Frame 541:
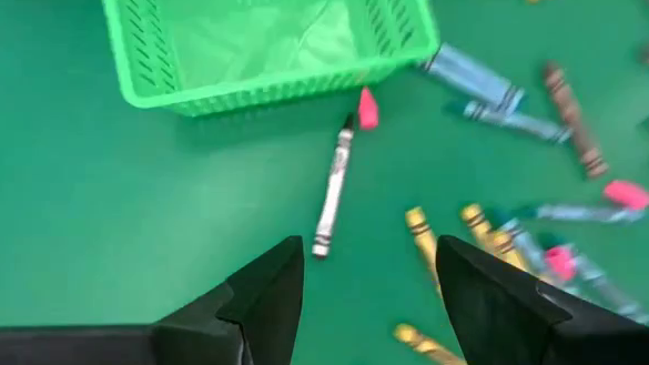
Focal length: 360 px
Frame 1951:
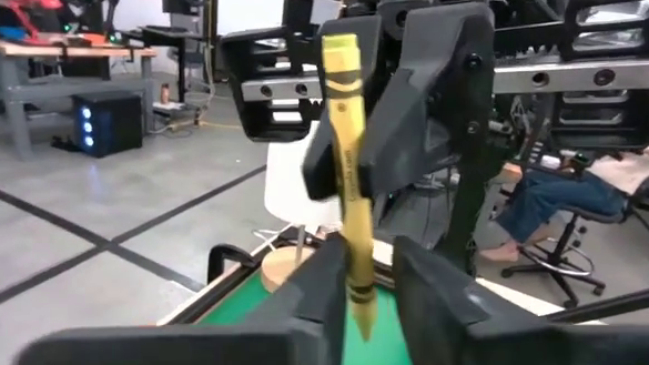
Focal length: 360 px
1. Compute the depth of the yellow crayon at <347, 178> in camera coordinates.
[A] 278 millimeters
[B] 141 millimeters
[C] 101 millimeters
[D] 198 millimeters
[C] 101 millimeters
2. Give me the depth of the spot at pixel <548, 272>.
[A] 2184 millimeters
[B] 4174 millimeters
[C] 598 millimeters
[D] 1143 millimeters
[A] 2184 millimeters
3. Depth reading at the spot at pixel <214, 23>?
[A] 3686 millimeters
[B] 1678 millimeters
[A] 3686 millimeters
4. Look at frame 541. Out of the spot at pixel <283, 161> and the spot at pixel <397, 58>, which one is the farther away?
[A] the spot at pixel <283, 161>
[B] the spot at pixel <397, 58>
[A] the spot at pixel <283, 161>
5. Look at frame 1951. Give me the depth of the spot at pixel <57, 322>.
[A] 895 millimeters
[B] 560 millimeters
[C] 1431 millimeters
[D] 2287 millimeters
[C] 1431 millimeters
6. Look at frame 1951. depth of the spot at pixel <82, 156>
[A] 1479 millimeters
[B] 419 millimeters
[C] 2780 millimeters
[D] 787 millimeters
[C] 2780 millimeters
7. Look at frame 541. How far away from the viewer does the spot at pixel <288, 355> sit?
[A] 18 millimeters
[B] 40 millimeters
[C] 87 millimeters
[C] 87 millimeters
